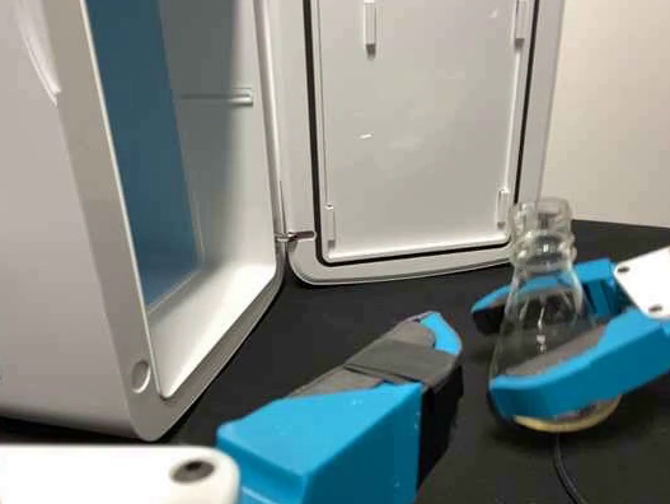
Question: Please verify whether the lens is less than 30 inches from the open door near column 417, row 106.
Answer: Yes.

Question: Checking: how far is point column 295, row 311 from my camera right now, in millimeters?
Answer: 522 millimeters.

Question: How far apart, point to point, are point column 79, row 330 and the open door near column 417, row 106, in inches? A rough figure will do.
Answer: 14 inches.

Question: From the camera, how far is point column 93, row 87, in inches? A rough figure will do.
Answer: 11 inches.

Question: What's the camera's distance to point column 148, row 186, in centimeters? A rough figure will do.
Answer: 48 centimeters.

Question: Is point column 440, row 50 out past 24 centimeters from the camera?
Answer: Yes.

